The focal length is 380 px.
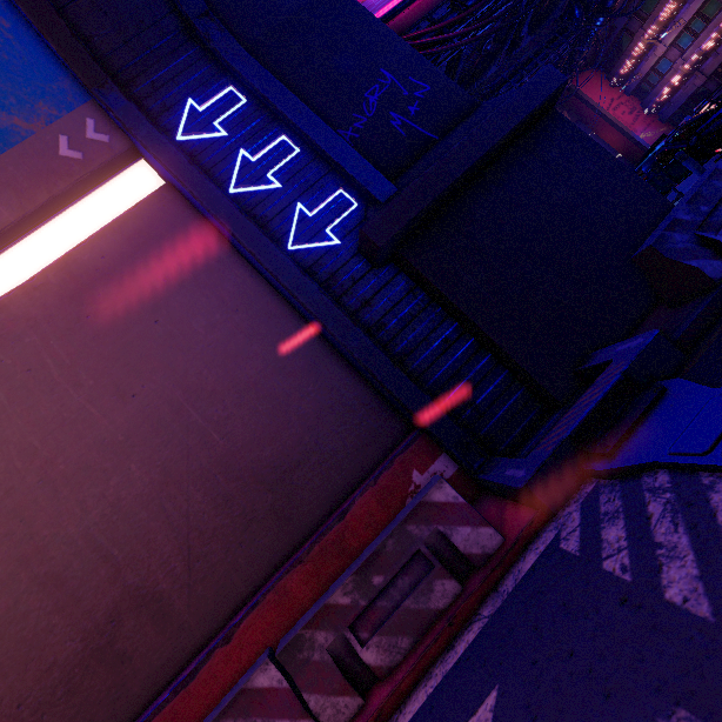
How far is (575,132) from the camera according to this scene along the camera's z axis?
641cm

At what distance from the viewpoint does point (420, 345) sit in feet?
19.4

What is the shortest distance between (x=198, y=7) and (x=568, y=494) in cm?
939

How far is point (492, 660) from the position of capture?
9.64ft

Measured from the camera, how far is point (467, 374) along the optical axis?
5821 millimetres

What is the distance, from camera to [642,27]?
119 ft

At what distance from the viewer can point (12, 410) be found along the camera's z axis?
5.75 meters

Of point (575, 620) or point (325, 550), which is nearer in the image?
point (575, 620)

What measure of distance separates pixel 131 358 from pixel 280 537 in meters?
3.78

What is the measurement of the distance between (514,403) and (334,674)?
162 inches

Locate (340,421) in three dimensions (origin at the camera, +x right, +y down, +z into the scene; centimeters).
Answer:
(-34, 99, 615)

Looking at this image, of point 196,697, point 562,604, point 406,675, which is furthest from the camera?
point 196,697

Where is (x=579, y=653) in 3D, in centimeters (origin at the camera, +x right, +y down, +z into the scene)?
(141, 189, 241)

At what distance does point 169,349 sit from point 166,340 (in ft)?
0.58

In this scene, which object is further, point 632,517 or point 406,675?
point 406,675

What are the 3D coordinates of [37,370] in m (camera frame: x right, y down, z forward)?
(-5.15, 0.16, 5.98)

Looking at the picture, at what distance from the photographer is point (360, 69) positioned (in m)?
7.08

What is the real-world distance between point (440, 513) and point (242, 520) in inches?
126

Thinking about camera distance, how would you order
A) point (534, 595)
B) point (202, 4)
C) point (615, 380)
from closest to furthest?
point (534, 595) → point (615, 380) → point (202, 4)

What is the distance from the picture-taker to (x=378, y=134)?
6796 mm

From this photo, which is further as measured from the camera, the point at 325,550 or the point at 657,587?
the point at 325,550

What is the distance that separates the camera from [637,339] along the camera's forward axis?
14.9 ft

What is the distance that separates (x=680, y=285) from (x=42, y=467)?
9.26m
